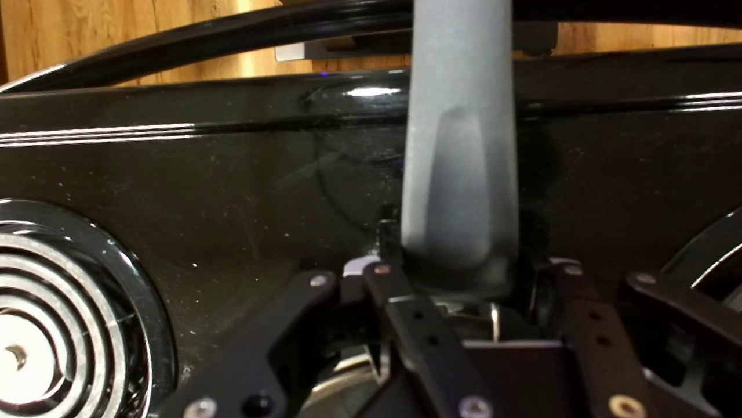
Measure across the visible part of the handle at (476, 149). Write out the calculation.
Physical size ≈ 3.9 cm
Endpoints: (405, 149), (516, 149)
Apparent size = 516 - 405 = 111 px
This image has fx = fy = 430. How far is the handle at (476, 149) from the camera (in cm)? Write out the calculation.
Depth = focal length × physical size / apparent size = 430 × 3.9 / 111 = 15.1 cm
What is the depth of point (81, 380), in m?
0.243
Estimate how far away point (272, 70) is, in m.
1.107
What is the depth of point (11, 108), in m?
0.238
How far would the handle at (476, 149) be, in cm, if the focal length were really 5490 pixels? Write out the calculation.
Depth = focal length × physical size / apparent size = 5490 × 3.9 / 111 = 192.9 cm
